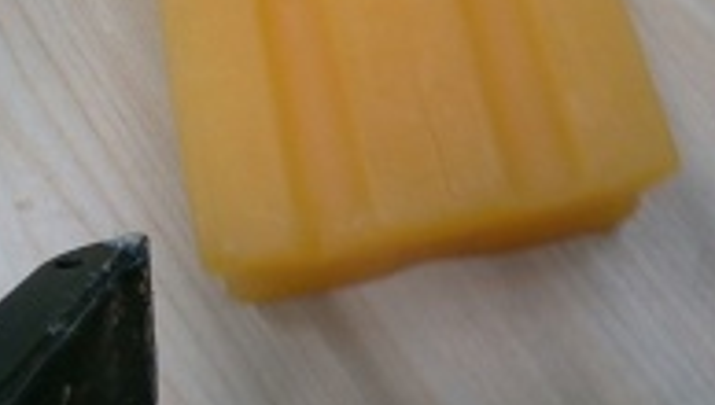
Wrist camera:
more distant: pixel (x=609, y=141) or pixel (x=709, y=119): pixel (x=709, y=119)
